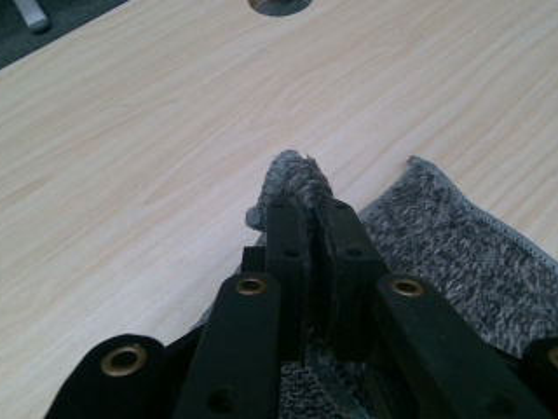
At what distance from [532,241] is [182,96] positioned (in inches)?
8.33

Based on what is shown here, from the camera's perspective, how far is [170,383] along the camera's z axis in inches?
2.47

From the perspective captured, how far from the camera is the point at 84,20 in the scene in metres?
1.29

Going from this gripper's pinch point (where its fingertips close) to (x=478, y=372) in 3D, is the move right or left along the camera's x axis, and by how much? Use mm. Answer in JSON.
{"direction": "right", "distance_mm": 20}

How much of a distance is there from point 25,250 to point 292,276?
0.18m

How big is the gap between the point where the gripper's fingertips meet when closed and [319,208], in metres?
0.009

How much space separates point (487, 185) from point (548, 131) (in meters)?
0.05

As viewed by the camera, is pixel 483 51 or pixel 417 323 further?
pixel 483 51

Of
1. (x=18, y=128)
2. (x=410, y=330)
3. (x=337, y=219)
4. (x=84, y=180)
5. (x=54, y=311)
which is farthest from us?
(x=18, y=128)

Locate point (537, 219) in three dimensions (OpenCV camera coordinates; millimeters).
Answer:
(126, 5, 185)

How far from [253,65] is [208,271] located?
14.3 cm

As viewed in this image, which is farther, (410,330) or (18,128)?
(18,128)

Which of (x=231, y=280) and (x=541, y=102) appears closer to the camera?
(x=231, y=280)

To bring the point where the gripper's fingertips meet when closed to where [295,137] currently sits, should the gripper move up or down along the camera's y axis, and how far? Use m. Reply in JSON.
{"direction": "up", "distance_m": 0.049}

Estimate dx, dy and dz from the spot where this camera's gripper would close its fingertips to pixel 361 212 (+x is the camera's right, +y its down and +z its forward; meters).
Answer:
(0.034, -0.006, 0.079)

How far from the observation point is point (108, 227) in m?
0.20

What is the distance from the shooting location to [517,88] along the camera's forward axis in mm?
225

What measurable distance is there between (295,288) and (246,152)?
0.15 metres

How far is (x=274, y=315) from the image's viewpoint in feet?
0.22

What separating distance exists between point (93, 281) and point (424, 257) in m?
0.16

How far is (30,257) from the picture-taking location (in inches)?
7.67

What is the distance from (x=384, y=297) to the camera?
71 millimetres

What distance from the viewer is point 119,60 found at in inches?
10.37

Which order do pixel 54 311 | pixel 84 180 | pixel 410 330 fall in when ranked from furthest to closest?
pixel 84 180, pixel 54 311, pixel 410 330

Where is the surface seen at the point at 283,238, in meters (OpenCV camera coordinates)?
(0.001, 0.007, 0.091)

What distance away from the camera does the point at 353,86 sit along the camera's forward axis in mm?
235

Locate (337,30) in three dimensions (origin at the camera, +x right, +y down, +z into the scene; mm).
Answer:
(40, -123, 261)
